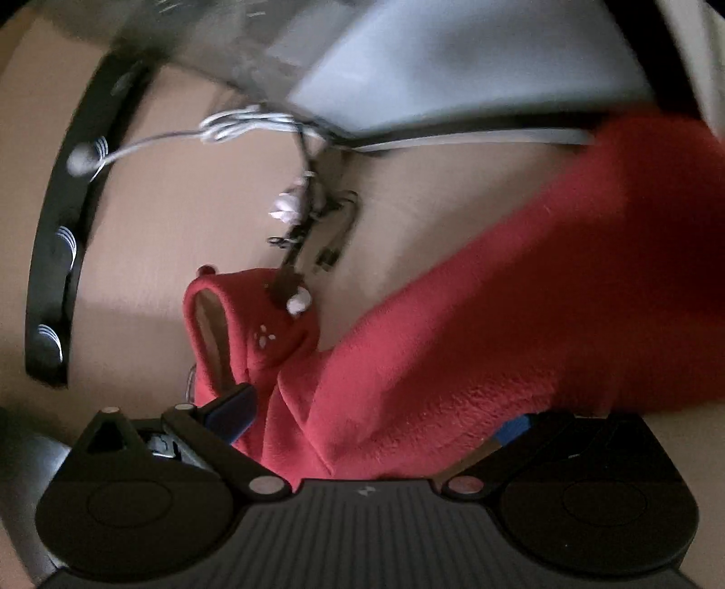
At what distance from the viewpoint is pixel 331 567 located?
39mm

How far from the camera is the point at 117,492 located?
0.045 metres

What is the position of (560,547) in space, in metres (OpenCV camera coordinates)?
(0.031, 0.038, 0.038)

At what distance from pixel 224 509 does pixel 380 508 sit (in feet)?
0.091

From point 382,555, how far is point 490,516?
0.067 feet

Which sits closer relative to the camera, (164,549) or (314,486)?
(164,549)

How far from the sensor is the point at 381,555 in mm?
42

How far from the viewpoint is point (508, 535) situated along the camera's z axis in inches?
1.71

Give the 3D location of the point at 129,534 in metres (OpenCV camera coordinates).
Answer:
(-0.040, 0.037, 0.036)

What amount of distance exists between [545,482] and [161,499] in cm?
7.3

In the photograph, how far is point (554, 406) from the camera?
0.092 m

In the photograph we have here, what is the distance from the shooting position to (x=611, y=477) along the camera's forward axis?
0.163 ft

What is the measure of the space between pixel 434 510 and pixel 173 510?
0.152 feet

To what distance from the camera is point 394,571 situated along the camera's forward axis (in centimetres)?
3.8

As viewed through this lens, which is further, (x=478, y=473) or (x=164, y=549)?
(x=478, y=473)

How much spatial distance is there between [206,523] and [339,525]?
2.3 centimetres

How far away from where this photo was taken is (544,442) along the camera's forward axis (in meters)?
0.065

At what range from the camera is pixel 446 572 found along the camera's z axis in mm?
37

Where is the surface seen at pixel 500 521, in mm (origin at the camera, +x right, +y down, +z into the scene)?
(23, 37, 47)
